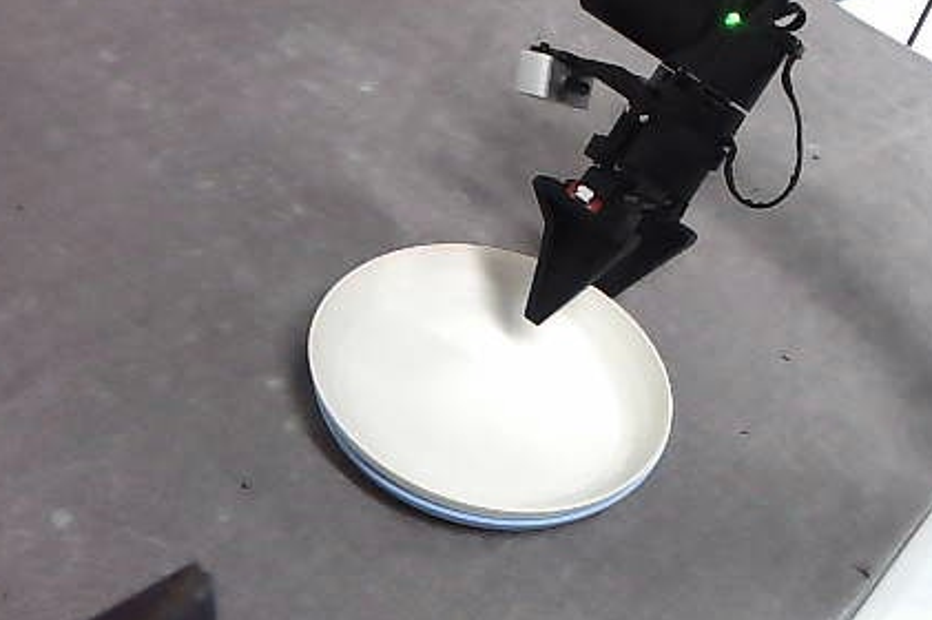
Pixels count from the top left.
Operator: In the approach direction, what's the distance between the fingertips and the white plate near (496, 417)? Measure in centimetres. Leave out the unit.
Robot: 40.3
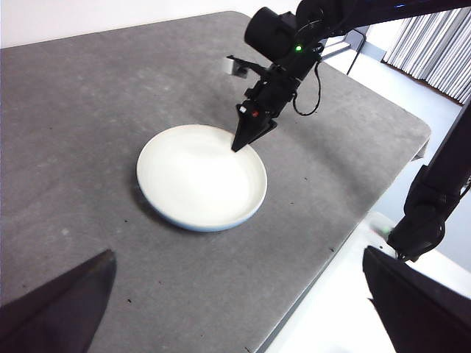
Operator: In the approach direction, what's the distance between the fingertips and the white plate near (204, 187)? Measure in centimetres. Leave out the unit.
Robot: 41.5
